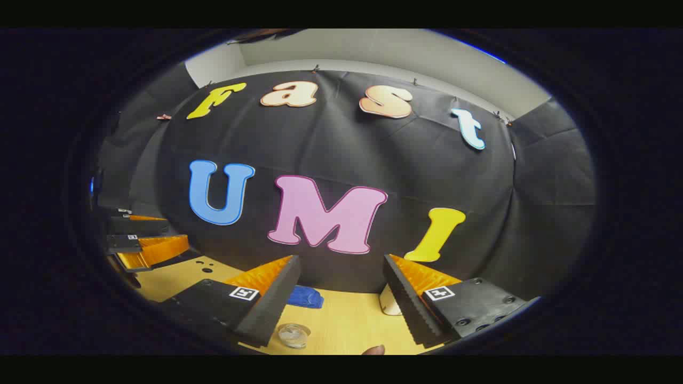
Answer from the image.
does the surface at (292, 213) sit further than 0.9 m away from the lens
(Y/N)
N
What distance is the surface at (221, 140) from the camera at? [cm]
59.2 cm
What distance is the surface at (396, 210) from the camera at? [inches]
26.7 in
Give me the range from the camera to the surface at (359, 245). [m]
0.673 m
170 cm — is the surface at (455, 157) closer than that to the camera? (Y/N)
Y
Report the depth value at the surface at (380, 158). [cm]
65.8 cm
